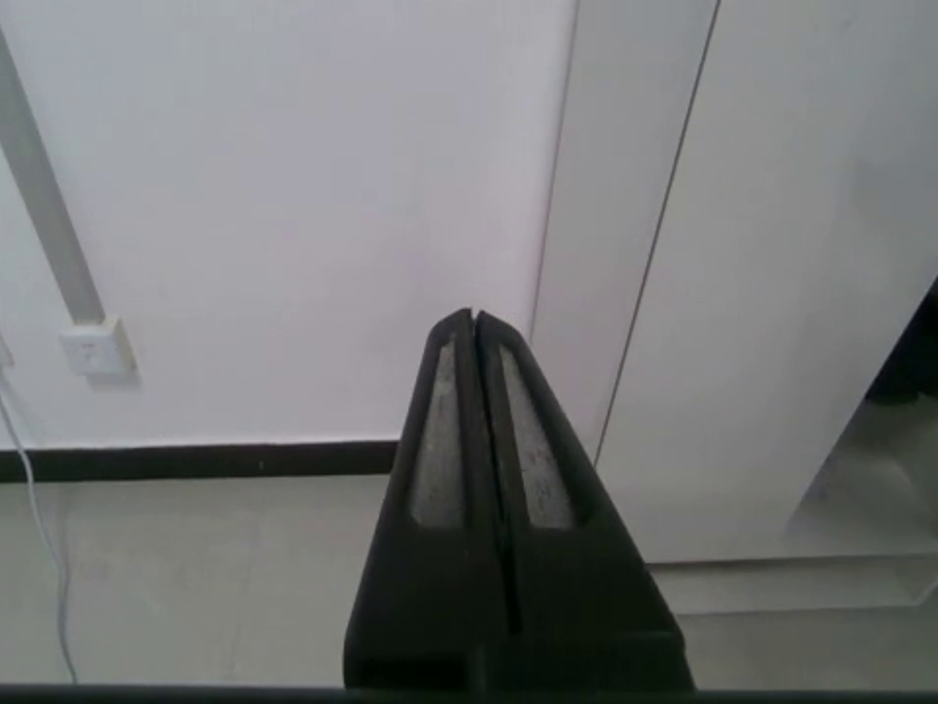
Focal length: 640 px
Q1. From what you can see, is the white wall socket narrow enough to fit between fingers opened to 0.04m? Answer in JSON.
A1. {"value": false}

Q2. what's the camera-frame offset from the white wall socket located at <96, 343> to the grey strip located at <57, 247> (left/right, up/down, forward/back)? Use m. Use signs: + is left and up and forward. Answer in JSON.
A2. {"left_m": 0.010, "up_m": 0.095, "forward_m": -0.059}

